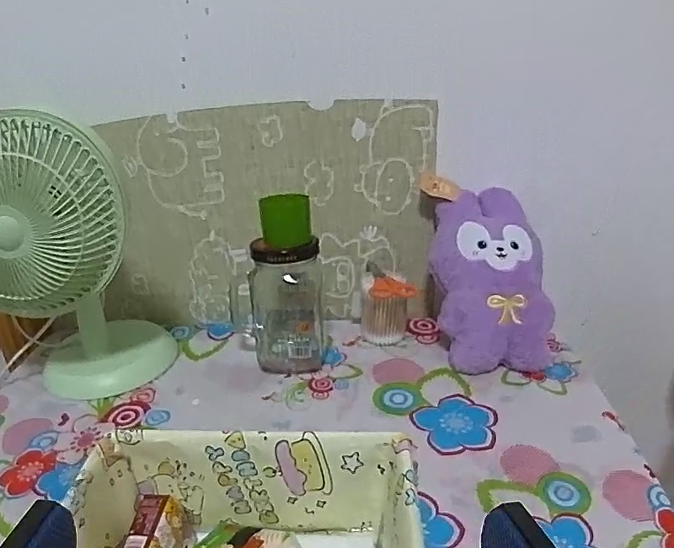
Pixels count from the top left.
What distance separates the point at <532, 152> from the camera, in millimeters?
622 mm.

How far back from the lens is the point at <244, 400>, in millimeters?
508 mm.

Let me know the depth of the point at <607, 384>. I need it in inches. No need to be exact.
29 in.

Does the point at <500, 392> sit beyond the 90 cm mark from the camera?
No.

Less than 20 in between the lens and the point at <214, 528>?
Yes.

